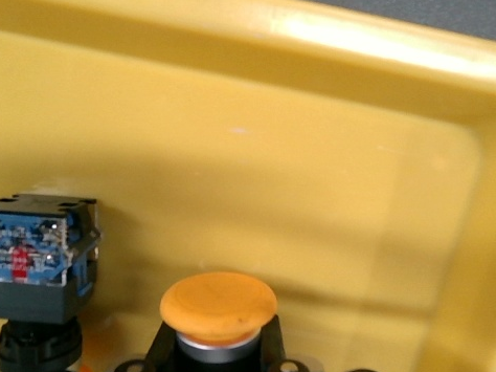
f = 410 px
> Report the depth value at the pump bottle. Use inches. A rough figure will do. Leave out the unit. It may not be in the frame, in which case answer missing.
missing
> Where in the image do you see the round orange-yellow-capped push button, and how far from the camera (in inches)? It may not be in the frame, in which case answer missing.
(219, 309), 5 inches
